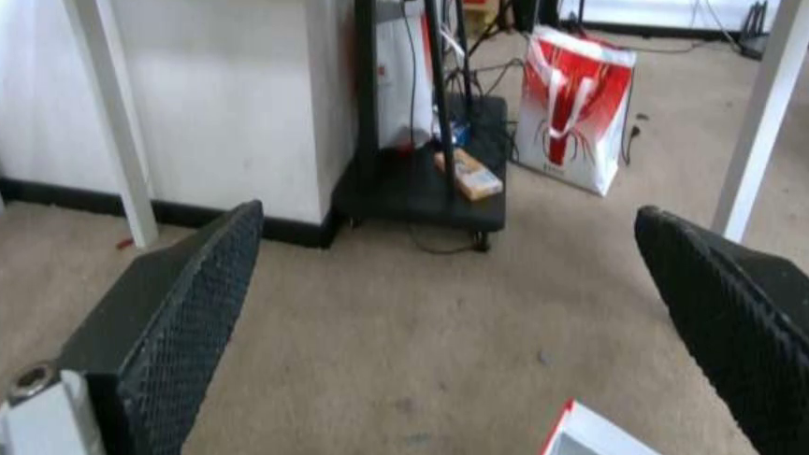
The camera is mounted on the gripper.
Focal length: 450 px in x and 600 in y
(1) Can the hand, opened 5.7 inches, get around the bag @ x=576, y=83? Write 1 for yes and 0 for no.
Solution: 0
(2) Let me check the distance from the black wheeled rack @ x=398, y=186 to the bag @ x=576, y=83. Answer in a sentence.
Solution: The 3D distance between the black wheeled rack @ x=398, y=186 and the bag @ x=576, y=83 comes to 20 inches.
